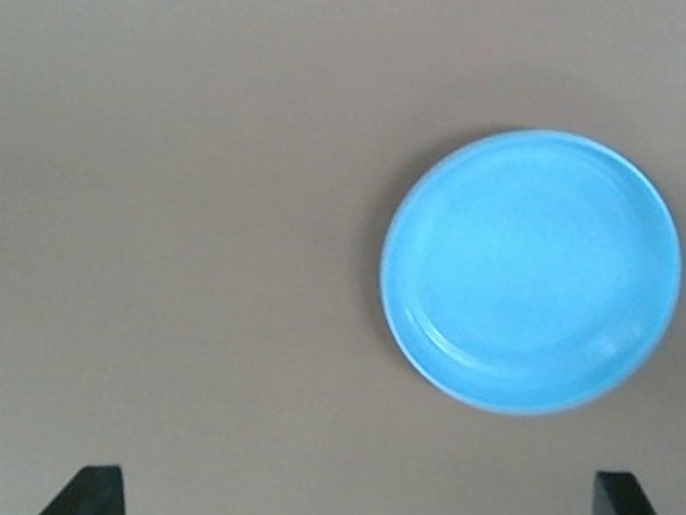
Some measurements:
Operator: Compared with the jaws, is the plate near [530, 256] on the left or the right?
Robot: right
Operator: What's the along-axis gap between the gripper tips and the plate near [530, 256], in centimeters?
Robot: ~37.5 centimeters
